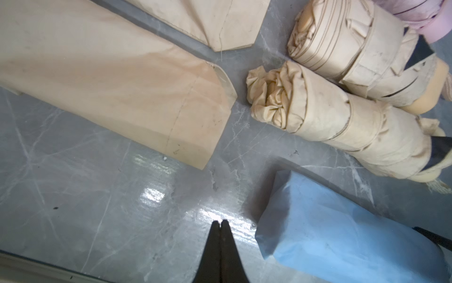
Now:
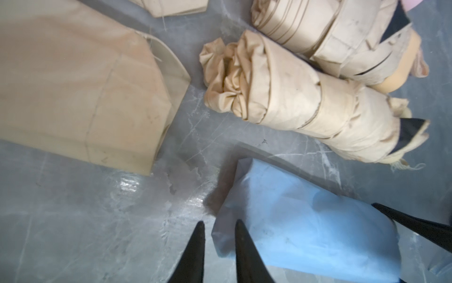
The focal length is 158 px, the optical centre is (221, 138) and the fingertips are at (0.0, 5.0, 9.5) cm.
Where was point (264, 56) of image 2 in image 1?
[302, 79]
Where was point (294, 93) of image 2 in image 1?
[326, 108]
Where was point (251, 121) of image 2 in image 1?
[288, 130]
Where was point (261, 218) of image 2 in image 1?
[302, 222]
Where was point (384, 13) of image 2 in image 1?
[406, 46]
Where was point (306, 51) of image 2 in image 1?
[335, 76]
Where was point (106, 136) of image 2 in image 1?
[183, 133]
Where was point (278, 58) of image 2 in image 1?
[313, 81]
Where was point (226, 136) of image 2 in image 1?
[262, 145]
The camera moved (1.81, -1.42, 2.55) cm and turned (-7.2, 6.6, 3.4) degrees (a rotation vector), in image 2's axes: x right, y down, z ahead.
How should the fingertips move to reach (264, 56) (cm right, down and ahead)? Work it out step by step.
In image 1: (302, 79)
Lens distortion: small
With the camera's turn undone = (302, 79) rotated by (7.2, -6.6, -3.4) degrees = (280, 55)
Parallax in x = 280 - 264 = 16 px
Pixels from centre = 280 - 221 = 59 px
Depth = (focal length × move right - pixels from centre × move ahead) / parallax = (158 × 1.81 - 59 × 2.55) / 16 = (285.98 - 150.45) / 16 = 135.53 / 16 = 8.5 cm
Right of the camera ≈ 2.3 cm
Down from the camera ≈ -4.1 cm
Offset = (right, down, depth) - fingertips = (2.3, -4.1, 8.5) - (0.0, 5.0, 9.5) = (2.3, -9.1, -1.0) cm
Between the fingers? no
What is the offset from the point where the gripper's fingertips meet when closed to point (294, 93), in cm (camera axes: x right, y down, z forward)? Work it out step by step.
In image 1: (326, 108)
Lens distortion: small
With the camera's turn undone = (326, 108) rotated by (7.2, -6.6, -3.4) degrees = (302, 84)
Parallax in y = 84 - 93 = -9 px, too small to triangulate
Depth by eye ≈ 9.0 cm
Right of the camera ≈ 4.1 cm
Down from the camera ≈ -2.4 cm
Offset = (right, down, depth) - fingertips = (4.1, -2.4, 9.0) - (0.0, 5.0, 9.5) = (4.1, -7.4, -0.5) cm
Between the fingers? no
